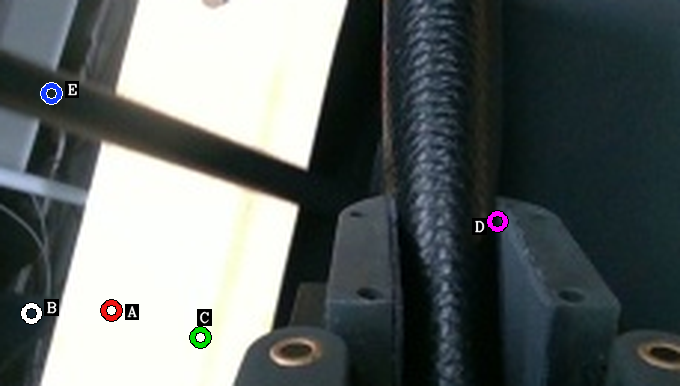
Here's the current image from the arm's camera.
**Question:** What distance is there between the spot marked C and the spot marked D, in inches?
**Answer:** Approx. 8.1 inches.

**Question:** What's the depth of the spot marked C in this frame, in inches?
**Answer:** Approx. 11.1 inches.

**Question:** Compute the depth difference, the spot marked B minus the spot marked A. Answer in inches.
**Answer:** Approx. 43.3 inches.

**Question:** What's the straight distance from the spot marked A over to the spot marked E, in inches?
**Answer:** Approx. 8.7 inches.

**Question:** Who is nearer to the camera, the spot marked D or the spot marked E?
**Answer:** The spot marked D.

